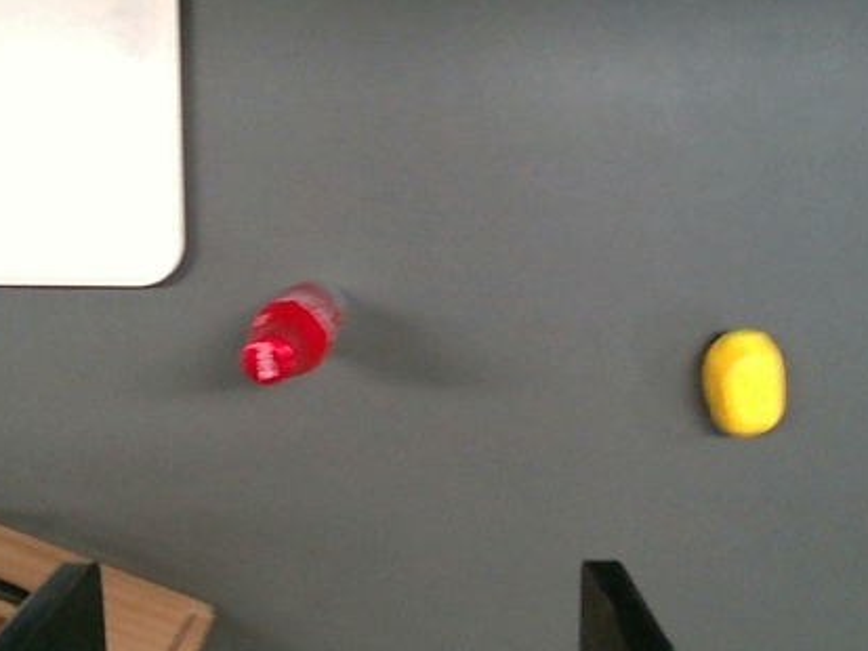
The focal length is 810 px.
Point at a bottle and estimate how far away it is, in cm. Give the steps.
Location: (293, 334)
Edges: (257, 316), (325, 354)
Apparent size = √((325 − 257)² + (354 − 316)²) = 78 px
Real size ≈ 4.8 cm
Distance = focal length × real size / apparent size = 810 × 4.8 / 78 = 49.8 cm
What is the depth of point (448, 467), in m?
0.642
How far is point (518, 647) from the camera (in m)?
0.659
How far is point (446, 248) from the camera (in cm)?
62.0
